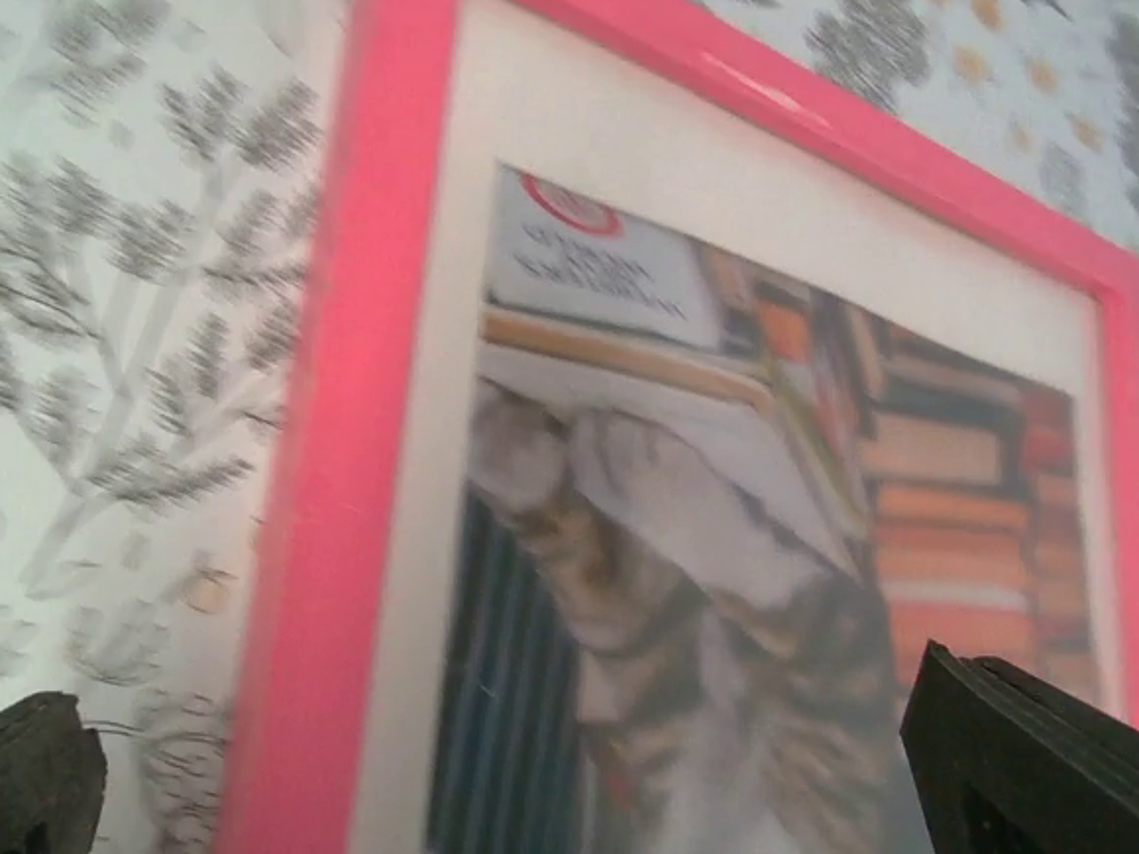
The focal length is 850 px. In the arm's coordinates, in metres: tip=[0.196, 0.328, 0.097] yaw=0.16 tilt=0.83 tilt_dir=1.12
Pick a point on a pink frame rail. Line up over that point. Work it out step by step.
Pink frame rail: pixel (291, 782)
Where the gripper would land: (291, 687)
Error right in the image ≈ 0.000 m
Error up in the image ≈ -0.017 m
Image right, in the arm's axes = (cos(yaw), sin(yaw)) = (cos(0.16), sin(0.16)) = (0.987, 0.159)
Image up, in the arm's axes = (-sin(yaw), cos(yaw)) = (-0.159, 0.987)
Move = error right × image right + error up × image up = 0.000 × (0.987, 0.159) + (-0.017) × (-0.159, 0.987) = (0.003, -0.017) m
Goal = tip + move = (0.196, 0.328) + (0.003, -0.017) = (0.199, 0.311) m
Length of the move = √(0.003² + (-0.017)²) = 0.017 m
Lined up to begin with (within 0.02 m)? 0.017 < 0.02, so yes
